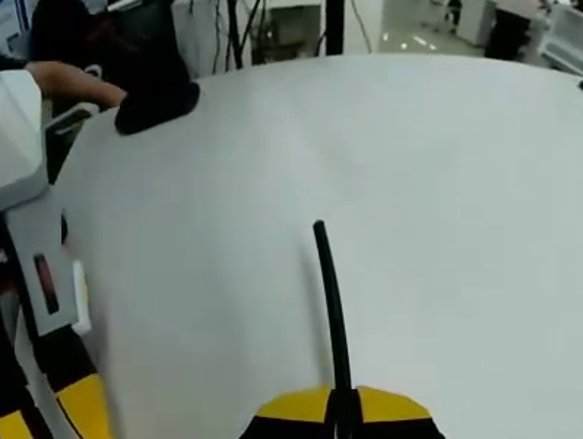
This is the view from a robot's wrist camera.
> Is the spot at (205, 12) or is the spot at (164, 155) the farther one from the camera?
The spot at (205, 12) is further.
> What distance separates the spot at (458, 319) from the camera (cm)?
Maybe 13.8 centimeters.
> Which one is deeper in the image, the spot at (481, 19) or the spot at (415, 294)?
The spot at (481, 19).
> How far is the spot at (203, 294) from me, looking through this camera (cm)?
About 16.2 centimeters.
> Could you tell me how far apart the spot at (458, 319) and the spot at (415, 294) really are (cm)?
They're about 2.7 centimeters apart.
